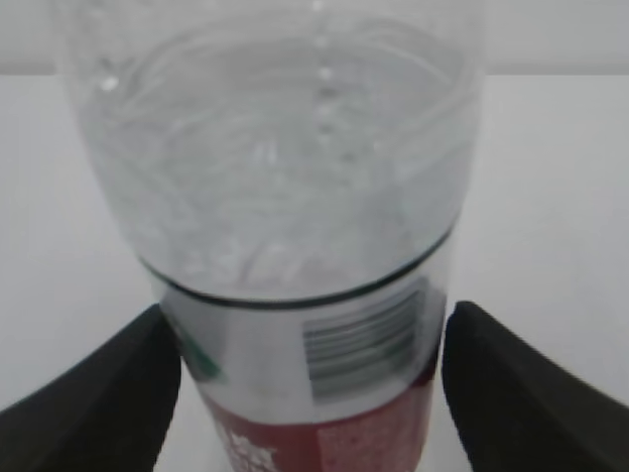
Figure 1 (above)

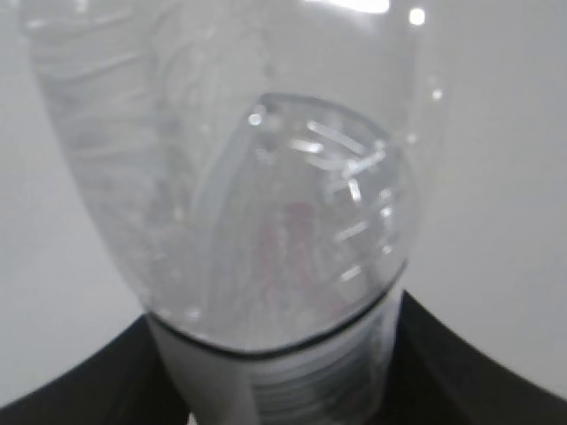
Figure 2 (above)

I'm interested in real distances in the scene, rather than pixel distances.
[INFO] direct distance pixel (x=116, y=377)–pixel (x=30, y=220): 0.28 meters
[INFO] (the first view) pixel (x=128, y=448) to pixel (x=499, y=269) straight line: 0.18 meters
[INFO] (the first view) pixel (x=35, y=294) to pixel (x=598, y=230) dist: 0.27 meters
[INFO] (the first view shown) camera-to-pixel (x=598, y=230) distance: 0.24 meters
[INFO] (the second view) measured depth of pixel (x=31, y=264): 0.30 meters
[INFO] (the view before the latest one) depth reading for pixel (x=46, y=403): 0.08 meters
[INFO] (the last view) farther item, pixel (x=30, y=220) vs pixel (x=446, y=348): pixel (x=30, y=220)
